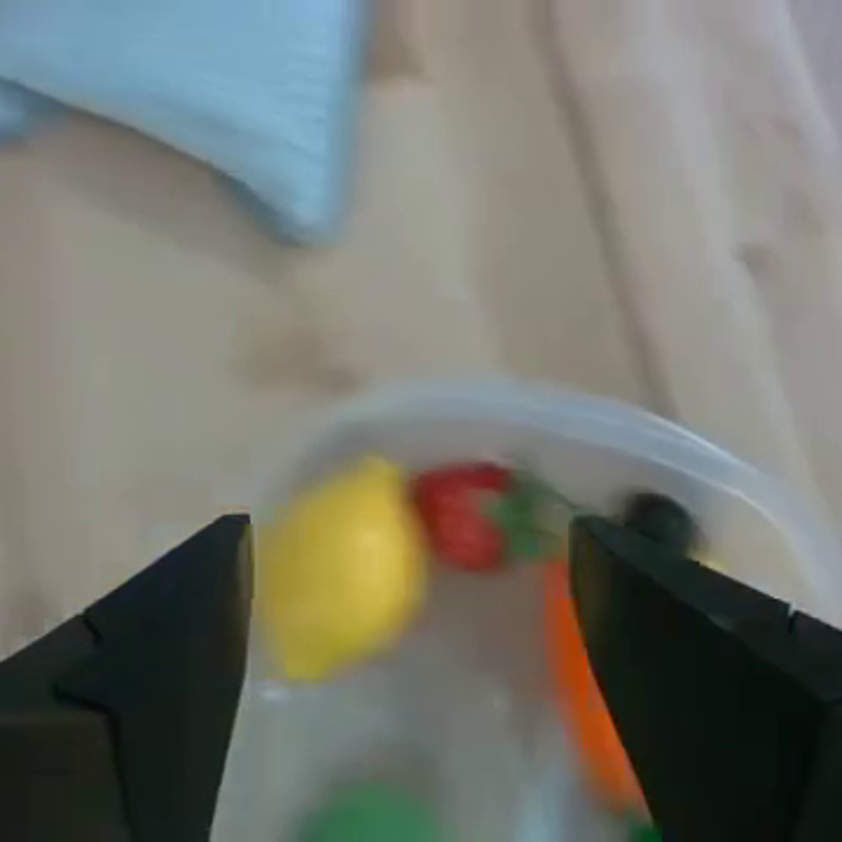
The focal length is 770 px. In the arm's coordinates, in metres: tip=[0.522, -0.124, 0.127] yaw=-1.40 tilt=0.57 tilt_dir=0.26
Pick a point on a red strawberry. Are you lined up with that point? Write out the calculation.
Red strawberry: at (466, 515)
Spot straight below the gripper: (418, 566)
Gap right in the picture ≈ 0.014 m
Gap up in the picture ≈ 0.014 m
Picture right, in the arm's axes = (cos(yaw), sin(yaw)) = (cos(-1.40), sin(-1.40)) = (0.170, -0.985)
Picture up, in the arm's axes = (-sin(yaw), cos(yaw)) = (0.985, 0.170)
Move = gap right · picture right + gap up · picture up = 0.014 · (0.170, -0.985) + 0.014 · (0.985, 0.170) = (0.016, -0.011) m
New position = tip + move = (0.522, -0.124) + (0.016, -0.011) = (0.538, -0.135) m
Length of the move = √(0.016² + (-0.011)²) = 0.019 m
Lined up (within 0.02 m)? 0.019 < 0.02, so yes
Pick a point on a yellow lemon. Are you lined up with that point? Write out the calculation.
Yellow lemon: at (344, 564)
Spot straight below the gripper: (418, 566)
Gap right in the picture ≈ -0.018 m
Gap up in the picture ≈ 0.000 m
Picture right, in the arm's axes = (cos(yaw), sin(yaw)) = (cos(-1.40), sin(-1.40)) = (0.170, -0.985)
Picture up, in the arm's axes = (-sin(yaw), cos(yaw)) = (0.985, 0.170)
Move = gap right · picture right + gap up · picture up = -0.018 · (0.170, -0.985) + 0.000 · (0.985, 0.170) = (-0.003, 0.018) m
New position = tip + move = (0.522, -0.124) + (-0.003, 0.018) = (0.519, -0.106) m
Length of the move = √((-0.003)² + 0.018²) = 0.018 m
Lined up (within 0.02 m)? 0.018 < 0.02, so yes
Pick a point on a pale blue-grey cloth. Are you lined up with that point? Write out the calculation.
Pale blue-grey cloth: at (153, 68)
Spot straight below the gripper: (418, 566)
Gap right in the picture ≈ -0.082 m
Gap up in the picture ≈ 0.154 m
Picture right, in the arm's axes = (cos(yaw), sin(yaw)) = (cos(-1.40), sin(-1.40)) = (0.170, -0.985)
Picture up, in the arm's axes = (-sin(yaw), cos(yaw)) = (0.985, 0.170)
Move = gap right · picture right + gap up · picture up = -0.082 · (0.170, -0.985) + 0.154 · (0.985, 0.170) = (0.138, 0.107) m
New position = tip + move = (0.522, -0.124) + (0.138, 0.107) = (0.660, -0.017) m
Length of the move = √(0.138² + 0.107²) = 0.175 m
Lined up (within 0.02 m)? 0.175 ≥ 0.02, so no
